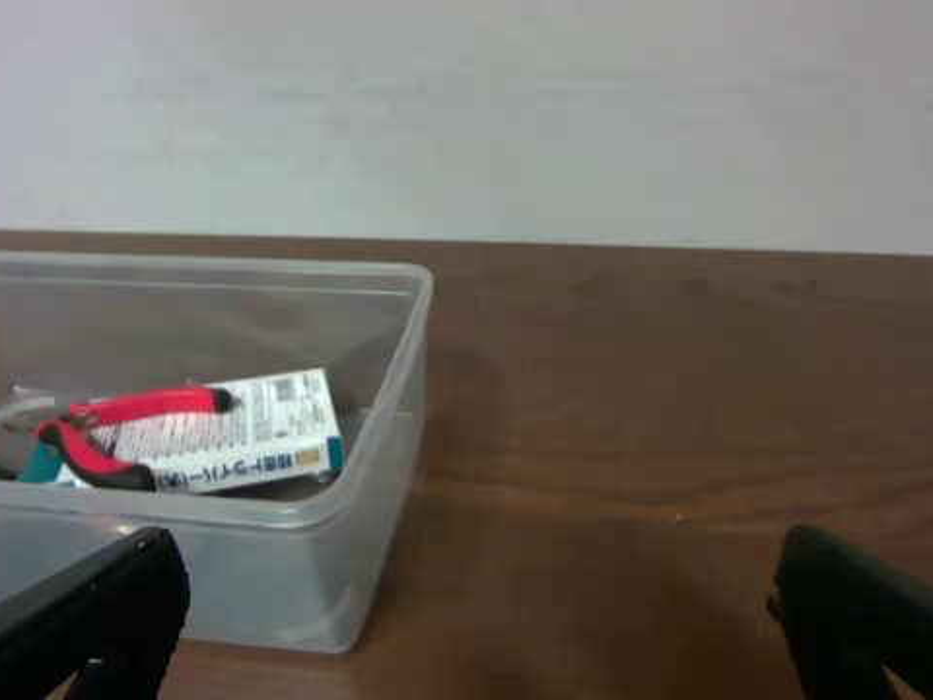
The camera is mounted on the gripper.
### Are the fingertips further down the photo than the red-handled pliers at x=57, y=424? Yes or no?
yes

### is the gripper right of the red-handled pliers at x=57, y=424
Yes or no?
yes

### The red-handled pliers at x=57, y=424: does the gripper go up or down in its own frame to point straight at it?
down

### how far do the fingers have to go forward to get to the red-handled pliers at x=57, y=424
approx. 7.5 in

